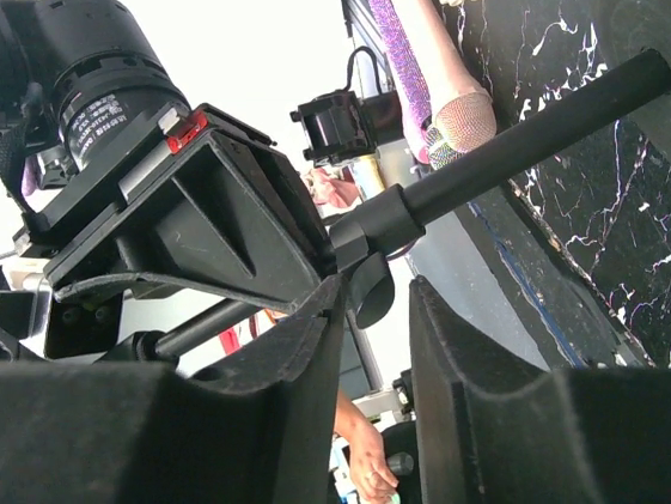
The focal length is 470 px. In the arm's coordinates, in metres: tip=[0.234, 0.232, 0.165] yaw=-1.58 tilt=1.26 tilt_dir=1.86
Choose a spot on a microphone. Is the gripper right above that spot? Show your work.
Microphone: at (461, 103)
Spot straight below the gripper: right of the picture
Error right in the picture ≈ -0.157 m
Error up in the picture ≈ -0.146 m
Picture right, in the arm's axes = (cos(yaw), sin(yaw)) = (cos(-1.58), sin(-1.58)) = (-0.009, -1.000)
Picture up, in the arm's axes = (-sin(yaw), cos(yaw)) = (1.000, -0.009)
Move = error right * picture right + error up * picture up = -0.157 * (-0.009, -1.000) + (-0.146) * (1.000, -0.009) = (-0.145, 0.158) m
Target = tip + move = (0.234, 0.232) + (-0.145, 0.158) = (0.089, 0.390) m
Distance to move = sqrt((-0.145)^2 + 0.158^2) = 0.214 m
Lined up (within 0.02 m)? 0.214 >= 0.02, so no
